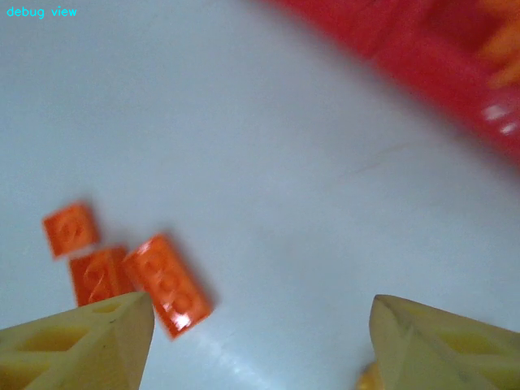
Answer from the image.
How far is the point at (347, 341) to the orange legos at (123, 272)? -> ~15.5 centimeters
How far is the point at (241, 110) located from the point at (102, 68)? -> ~11.5 centimeters
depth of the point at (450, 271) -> ~19.5 centimeters
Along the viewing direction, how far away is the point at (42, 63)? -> ~24.8 centimeters
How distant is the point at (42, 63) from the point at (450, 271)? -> ~32.9 centimeters
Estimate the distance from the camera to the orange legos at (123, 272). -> ~21.6 centimeters
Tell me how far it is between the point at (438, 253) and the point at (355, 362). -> ~8.6 centimeters
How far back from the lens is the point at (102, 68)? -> ~24.0 centimeters
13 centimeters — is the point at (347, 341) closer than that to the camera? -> no
